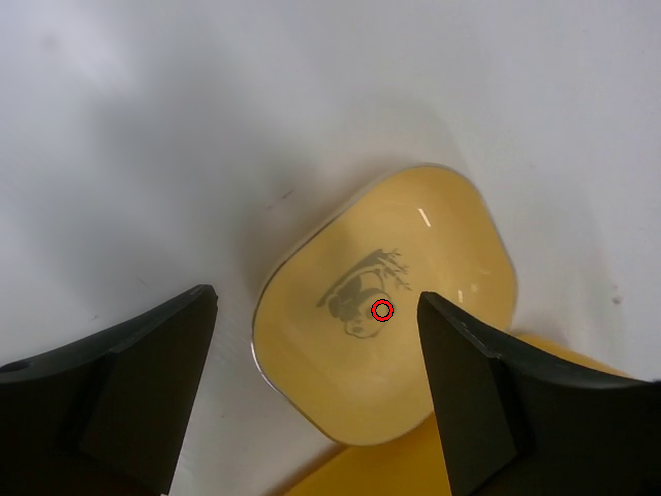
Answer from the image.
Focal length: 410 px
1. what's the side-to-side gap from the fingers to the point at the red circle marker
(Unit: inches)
1.5 inches right
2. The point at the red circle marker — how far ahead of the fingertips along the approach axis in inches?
1.9 inches
